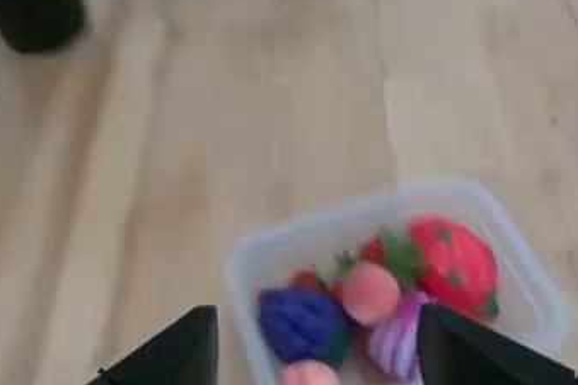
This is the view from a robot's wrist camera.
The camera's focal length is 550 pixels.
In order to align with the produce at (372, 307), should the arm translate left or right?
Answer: right
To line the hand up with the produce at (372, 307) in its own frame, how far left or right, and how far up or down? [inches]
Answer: 1.9 in right, then 3.3 in down
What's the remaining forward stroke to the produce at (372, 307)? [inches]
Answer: 6.5 in
